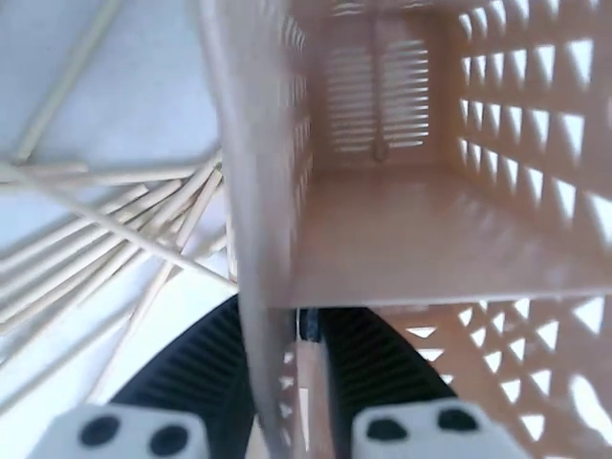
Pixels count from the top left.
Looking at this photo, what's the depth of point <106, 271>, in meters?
0.219m.
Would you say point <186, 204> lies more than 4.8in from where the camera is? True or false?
True.
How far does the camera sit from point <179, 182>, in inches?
8.3in.
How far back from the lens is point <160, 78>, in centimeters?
19.8cm.
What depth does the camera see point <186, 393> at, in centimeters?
8.5cm.
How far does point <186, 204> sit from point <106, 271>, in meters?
0.054m.
